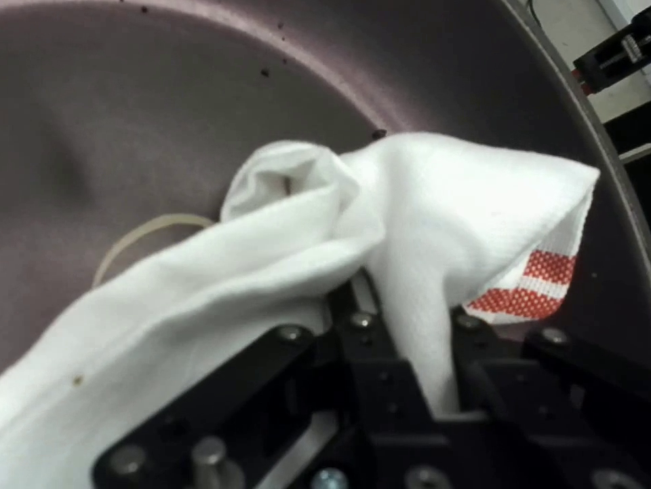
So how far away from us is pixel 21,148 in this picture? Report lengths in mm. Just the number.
150
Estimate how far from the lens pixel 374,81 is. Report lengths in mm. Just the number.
203
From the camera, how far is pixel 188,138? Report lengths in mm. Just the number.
178
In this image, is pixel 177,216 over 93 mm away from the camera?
yes
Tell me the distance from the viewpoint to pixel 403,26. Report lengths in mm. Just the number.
193
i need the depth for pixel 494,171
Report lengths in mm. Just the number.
156
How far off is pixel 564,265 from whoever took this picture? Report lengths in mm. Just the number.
170
